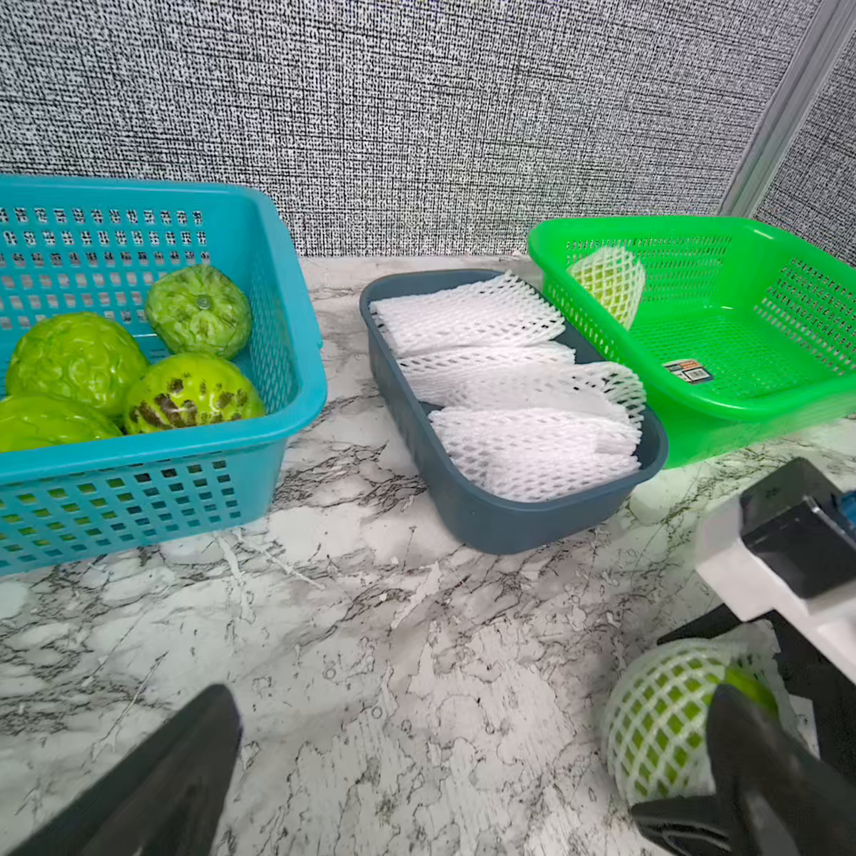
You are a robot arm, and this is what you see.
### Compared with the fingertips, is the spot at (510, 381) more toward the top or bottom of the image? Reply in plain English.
The spot at (510, 381) is closer to the top edge than the fingertips.

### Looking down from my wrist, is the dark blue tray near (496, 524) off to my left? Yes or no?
no

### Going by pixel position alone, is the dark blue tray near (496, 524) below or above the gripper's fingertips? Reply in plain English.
In the photo, the dark blue tray near (496, 524) is above the gripper's fingertips.

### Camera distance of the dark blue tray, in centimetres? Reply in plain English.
Somewhere near 27 cm.

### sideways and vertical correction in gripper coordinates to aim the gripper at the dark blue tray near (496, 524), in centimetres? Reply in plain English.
The gripper should go 2 cm to the right and 8 cm down.

